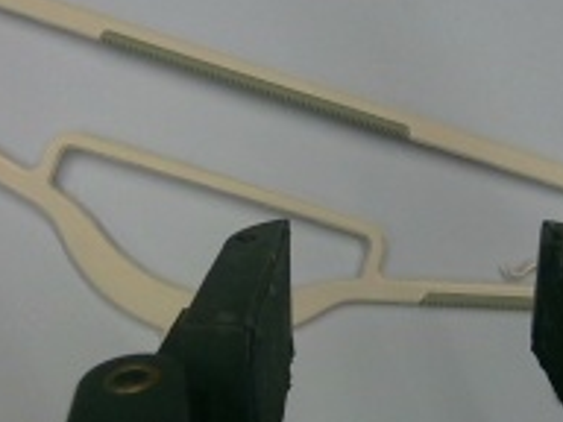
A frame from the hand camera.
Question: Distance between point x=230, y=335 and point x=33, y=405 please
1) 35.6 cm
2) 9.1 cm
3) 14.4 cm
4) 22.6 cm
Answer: 4) 22.6 cm

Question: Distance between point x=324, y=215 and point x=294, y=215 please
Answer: 1.4 cm

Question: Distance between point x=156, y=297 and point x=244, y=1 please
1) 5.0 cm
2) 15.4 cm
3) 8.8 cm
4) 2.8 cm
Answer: 2) 15.4 cm

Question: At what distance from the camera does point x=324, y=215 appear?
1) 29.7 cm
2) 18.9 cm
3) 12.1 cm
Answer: 1) 29.7 cm

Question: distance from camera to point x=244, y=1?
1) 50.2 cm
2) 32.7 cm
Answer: 2) 32.7 cm

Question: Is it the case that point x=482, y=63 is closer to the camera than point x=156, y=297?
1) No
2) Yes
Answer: 1) No

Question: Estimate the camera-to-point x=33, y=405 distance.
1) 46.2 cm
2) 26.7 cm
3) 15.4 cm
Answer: 2) 26.7 cm

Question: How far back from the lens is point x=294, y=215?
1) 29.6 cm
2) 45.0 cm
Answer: 1) 29.6 cm

